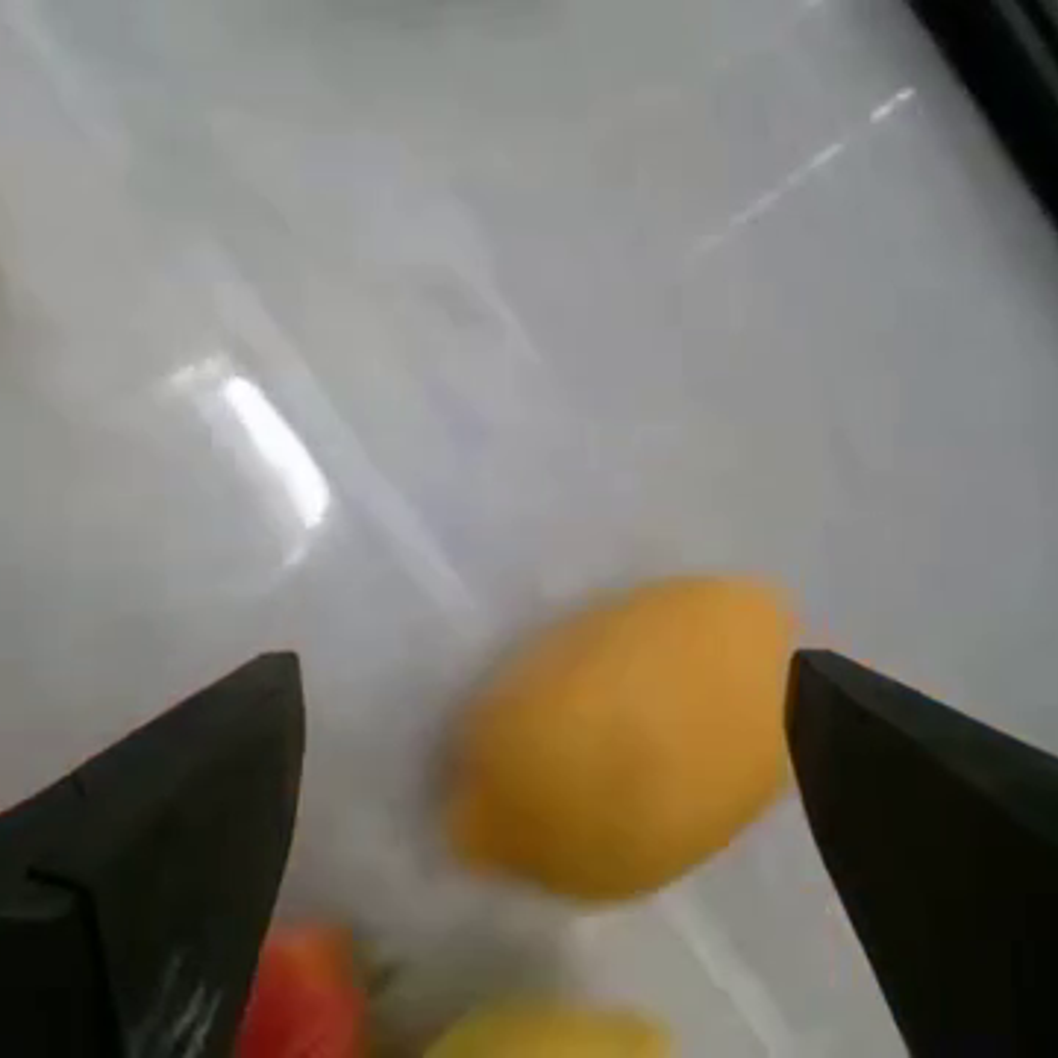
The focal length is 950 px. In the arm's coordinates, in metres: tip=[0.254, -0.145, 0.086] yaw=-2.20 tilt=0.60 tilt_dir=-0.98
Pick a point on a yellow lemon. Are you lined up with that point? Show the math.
Yellow lemon: pixel (618, 762)
Spot straight below the gripper: (396, 707)
Gap right in the picture ~ 0.031 m
Gap up in the picture ~ -0.010 m
Picture right, in the arm's axes = (cos(yaw), sin(yaw)) = (cos(-2.20), sin(-2.20)) = (-0.589, -0.808)
Picture up, in the arm's axes = (-sin(yaw), cos(yaw)) = (0.808, -0.589)
Move = gap right * picture right + gap up * picture up = 0.031 * (-0.589, -0.808) + (-0.010) * (0.808, -0.589) = (-0.026, -0.019) m
Target = tip + move = (0.254, -0.145) + (-0.026, -0.019) = (0.228, -0.164) m
Length of the move = sqrt((-0.026)**2 + (-0.019)**2) = 0.032 m
Lined up (within 0.02 m)? 0.032 >= 0.02, so no
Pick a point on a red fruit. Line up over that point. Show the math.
Red fruit: pixel (307, 1012)
Spot straight below the gripper: (396, 707)
Gap right in the picture ~ -0.019 m
Gap up in the picture ~ -0.054 m
Picture right, in the arm's axes = (cos(yaw), sin(yaw)) = (cos(-2.20), sin(-2.20)) = (-0.589, -0.808)
Picture up, in the arm's axes = (-sin(yaw), cos(yaw)) = (0.808, -0.589)
Move = gap right * picture right + gap up * picture up = -0.019 * (-0.589, -0.808) + (-0.054) * (0.808, -0.589) = (-0.032, 0.047) m
Target = tip + move = (0.254, -0.145) + (-0.032, 0.047) = (0.222, -0.098) m
Length of the move = sqrt((-0.032)**2 + 0.047**2) = 0.057 m
Lined up before moving (within 0.02 m)? 0.057 >= 0.02, so no
